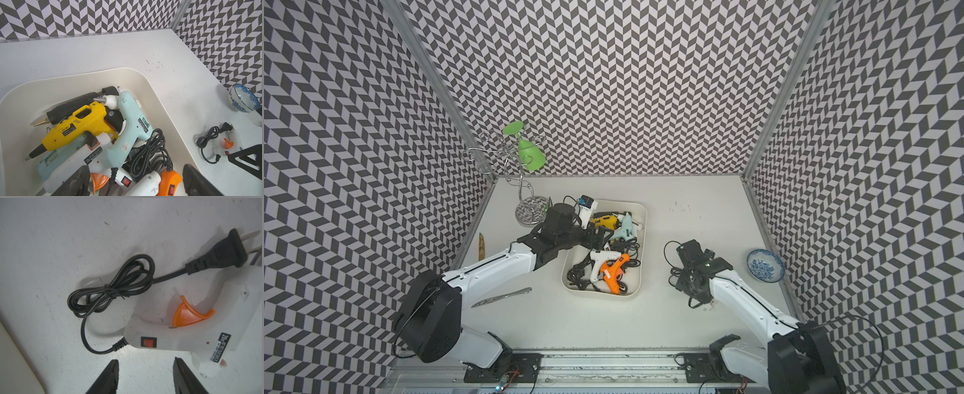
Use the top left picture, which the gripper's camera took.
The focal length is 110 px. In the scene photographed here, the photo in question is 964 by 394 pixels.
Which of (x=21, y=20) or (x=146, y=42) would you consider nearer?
(x=21, y=20)

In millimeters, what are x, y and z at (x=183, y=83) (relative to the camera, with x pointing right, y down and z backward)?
(202, -52, -434)

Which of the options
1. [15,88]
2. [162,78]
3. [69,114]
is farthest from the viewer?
[162,78]

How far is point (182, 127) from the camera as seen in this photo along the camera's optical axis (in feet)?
1.077

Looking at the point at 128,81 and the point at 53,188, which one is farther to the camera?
the point at 128,81

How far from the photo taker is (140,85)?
0.283 m

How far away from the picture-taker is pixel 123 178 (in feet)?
0.554

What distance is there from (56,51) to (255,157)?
1.763 feet

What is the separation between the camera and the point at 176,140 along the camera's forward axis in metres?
0.222

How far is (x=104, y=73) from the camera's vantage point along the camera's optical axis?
247 millimetres

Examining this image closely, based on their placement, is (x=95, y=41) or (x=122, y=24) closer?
(x=95, y=41)

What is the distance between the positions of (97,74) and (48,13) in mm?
245

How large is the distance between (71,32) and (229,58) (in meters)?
0.683

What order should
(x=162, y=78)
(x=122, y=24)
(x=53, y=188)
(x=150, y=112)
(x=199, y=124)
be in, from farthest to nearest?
(x=122, y=24) > (x=162, y=78) > (x=199, y=124) > (x=150, y=112) > (x=53, y=188)

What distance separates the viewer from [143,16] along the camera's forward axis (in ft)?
1.663

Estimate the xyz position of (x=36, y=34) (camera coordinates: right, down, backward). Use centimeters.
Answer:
(-27.9, -17.4, -32.8)

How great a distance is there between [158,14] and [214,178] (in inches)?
25.25

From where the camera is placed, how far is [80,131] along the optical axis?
18.1 cm

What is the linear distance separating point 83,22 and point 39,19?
0.123m

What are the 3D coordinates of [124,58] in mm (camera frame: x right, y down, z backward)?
(-21, -132, -402)

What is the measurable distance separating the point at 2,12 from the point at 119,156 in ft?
1.330

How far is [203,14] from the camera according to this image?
0.564 meters

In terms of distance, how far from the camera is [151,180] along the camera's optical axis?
0.169m
